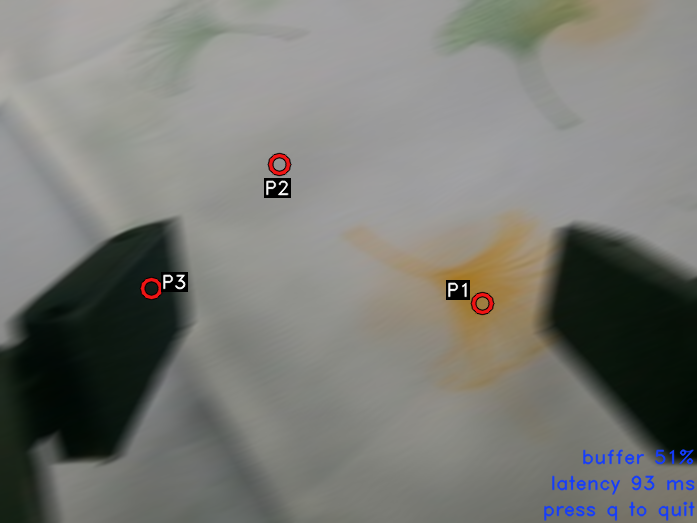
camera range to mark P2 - 6.1 inches
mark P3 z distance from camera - 3.4 inches
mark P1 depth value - 5.3 inches
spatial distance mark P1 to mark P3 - 3.5 inches
